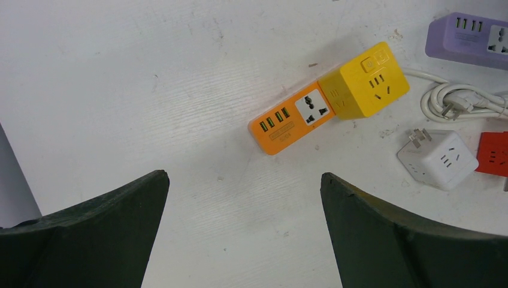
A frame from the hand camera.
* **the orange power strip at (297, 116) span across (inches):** 2
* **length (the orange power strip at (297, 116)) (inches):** 4
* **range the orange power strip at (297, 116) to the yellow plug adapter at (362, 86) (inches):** 3
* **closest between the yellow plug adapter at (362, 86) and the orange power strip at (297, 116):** yellow plug adapter
